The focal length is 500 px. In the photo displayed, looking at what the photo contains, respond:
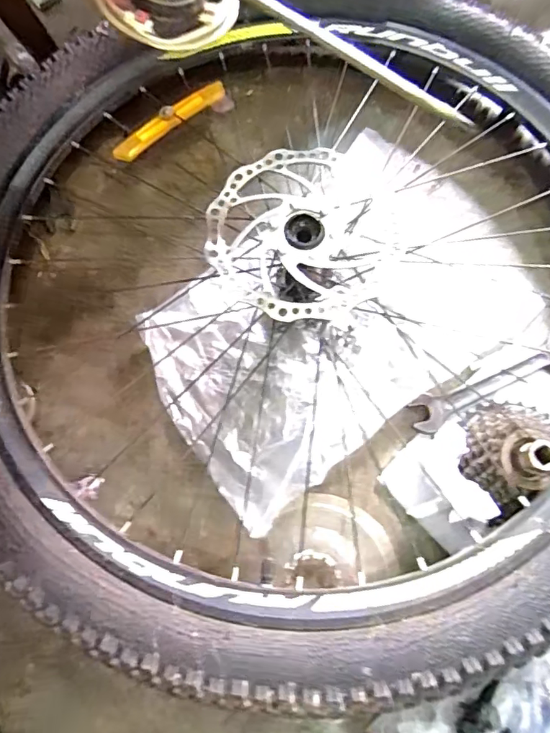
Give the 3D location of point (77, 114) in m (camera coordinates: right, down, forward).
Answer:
(-0.191, -0.245, 0.489)

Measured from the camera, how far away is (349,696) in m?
0.302

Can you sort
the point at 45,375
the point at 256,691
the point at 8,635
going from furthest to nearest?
1. the point at 45,375
2. the point at 8,635
3. the point at 256,691

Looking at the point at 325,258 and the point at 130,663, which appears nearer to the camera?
the point at 130,663

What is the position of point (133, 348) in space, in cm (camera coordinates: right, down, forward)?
(-13.1, -1.7, 46.4)

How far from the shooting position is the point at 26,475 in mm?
375

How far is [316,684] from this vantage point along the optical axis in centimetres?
30.6

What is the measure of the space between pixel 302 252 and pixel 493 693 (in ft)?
1.146

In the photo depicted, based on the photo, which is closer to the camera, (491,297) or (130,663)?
(130,663)

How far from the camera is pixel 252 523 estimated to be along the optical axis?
396mm

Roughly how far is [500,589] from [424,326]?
21.0 centimetres

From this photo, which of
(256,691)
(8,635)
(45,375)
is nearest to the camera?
(256,691)

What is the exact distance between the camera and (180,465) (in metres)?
0.427

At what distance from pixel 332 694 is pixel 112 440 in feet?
0.862

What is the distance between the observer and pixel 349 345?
1.490ft

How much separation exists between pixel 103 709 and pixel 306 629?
0.586 feet

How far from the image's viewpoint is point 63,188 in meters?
0.519

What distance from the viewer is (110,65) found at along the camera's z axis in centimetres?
49.4

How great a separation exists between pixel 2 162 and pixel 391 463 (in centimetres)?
44.4

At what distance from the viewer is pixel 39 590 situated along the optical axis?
332 mm

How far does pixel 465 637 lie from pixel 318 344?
25.4 cm

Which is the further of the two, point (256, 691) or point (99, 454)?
point (99, 454)

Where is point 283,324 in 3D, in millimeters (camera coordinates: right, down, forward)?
(8, -39, 461)
